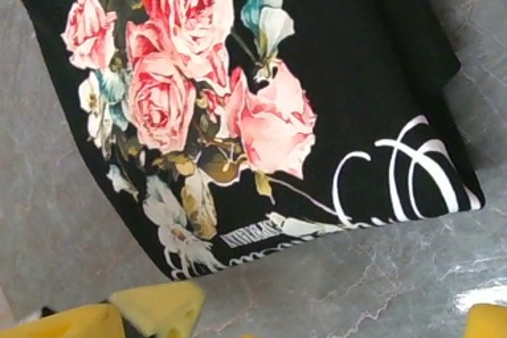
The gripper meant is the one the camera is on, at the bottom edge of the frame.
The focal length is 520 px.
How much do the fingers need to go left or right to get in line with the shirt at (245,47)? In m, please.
left: 0.021 m

